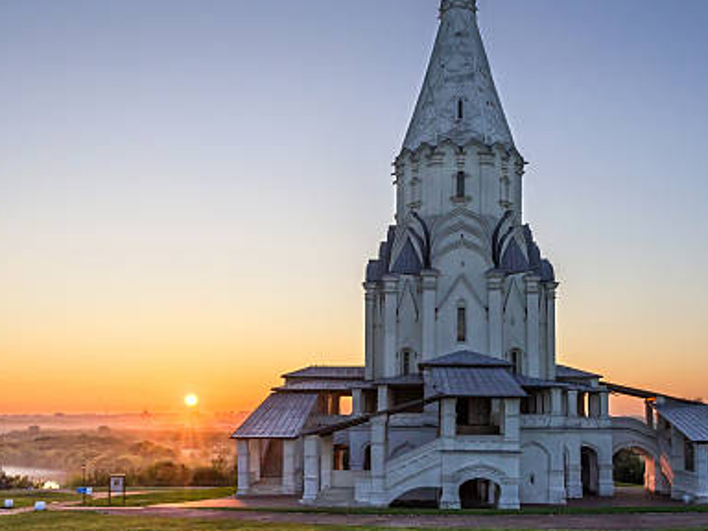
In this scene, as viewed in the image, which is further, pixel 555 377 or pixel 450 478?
pixel 555 377

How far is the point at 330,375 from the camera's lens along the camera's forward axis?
44646 mm

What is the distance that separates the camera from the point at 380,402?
37264 mm

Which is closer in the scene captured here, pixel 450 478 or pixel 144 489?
pixel 450 478

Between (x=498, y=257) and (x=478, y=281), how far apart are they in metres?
1.75

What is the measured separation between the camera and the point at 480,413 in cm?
3886

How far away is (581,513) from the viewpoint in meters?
29.8

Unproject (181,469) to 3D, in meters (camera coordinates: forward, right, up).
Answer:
(46.75, -9.59, -11.32)

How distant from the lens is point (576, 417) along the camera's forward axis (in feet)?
123

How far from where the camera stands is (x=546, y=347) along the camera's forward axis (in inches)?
1636

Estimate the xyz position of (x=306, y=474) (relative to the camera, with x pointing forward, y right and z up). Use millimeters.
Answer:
(32850, -1836, -8142)

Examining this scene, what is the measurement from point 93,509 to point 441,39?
28402 millimetres

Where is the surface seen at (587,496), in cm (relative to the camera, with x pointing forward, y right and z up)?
(3721, 1020, -1011)

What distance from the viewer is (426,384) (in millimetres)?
36058

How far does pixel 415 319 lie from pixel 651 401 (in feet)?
36.9

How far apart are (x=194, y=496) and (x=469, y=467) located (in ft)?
41.1

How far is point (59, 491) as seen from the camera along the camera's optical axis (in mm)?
41260

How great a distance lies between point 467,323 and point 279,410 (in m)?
9.79

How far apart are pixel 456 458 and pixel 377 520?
6.60m

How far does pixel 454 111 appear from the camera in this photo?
42.1m

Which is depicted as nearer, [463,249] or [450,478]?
[450,478]
